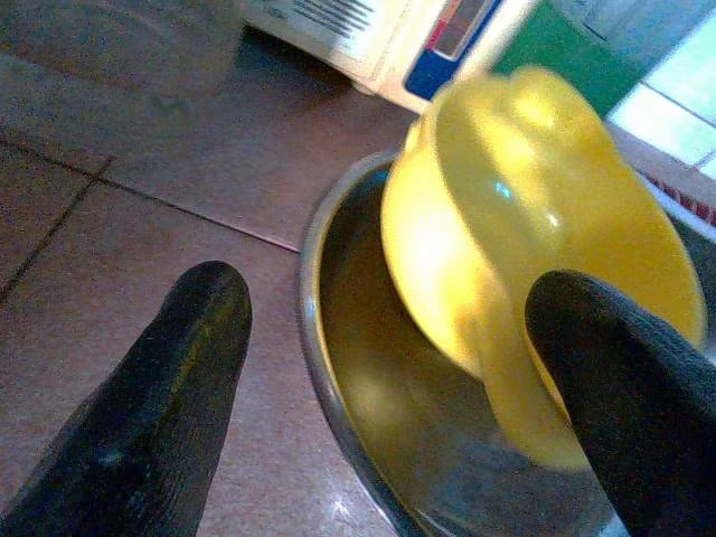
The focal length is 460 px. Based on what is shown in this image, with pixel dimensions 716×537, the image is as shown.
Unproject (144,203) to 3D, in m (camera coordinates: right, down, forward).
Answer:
(-0.075, -0.022, 0.154)

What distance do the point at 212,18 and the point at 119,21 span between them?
0.102 ft

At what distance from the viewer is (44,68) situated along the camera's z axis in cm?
13.5

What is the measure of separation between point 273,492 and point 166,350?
76 mm

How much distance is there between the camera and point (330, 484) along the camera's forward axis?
0.432 ft

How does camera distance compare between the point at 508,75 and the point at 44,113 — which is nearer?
the point at 44,113

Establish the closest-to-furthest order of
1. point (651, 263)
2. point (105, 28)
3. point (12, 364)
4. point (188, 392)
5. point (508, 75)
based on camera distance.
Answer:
point (188, 392) → point (12, 364) → point (105, 28) → point (651, 263) → point (508, 75)

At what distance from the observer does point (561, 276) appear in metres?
0.097

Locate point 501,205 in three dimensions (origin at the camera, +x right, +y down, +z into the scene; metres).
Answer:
(0.057, -0.026, 0.189)

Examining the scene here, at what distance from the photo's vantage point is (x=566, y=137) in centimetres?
18.6

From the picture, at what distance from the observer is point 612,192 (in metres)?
0.185

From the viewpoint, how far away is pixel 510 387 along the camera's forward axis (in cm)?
10.4

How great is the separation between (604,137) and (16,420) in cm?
21.5

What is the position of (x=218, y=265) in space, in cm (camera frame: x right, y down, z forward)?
(-3.0, -0.1, 9.3)

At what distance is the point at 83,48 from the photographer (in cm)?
13.6

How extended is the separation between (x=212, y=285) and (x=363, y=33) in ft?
0.487

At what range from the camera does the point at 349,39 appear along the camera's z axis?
193mm

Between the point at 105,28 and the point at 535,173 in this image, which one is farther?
the point at 535,173

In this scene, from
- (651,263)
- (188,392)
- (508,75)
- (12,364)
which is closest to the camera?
(188,392)

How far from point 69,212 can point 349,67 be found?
0.127 meters

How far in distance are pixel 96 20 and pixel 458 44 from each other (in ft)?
0.439

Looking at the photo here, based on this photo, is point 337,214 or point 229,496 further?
point 337,214

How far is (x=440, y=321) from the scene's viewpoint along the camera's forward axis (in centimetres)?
12.0
